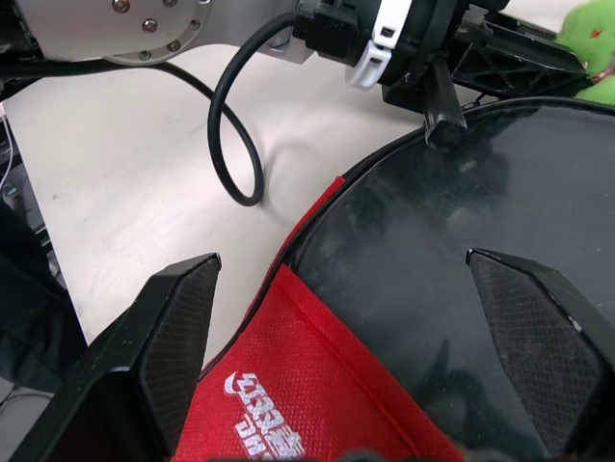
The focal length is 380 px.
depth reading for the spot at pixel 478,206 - 7in
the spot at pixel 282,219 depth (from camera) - 8in
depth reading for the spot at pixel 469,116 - 7in
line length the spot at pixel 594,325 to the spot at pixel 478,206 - 4in
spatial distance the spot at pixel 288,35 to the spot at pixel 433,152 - 3in
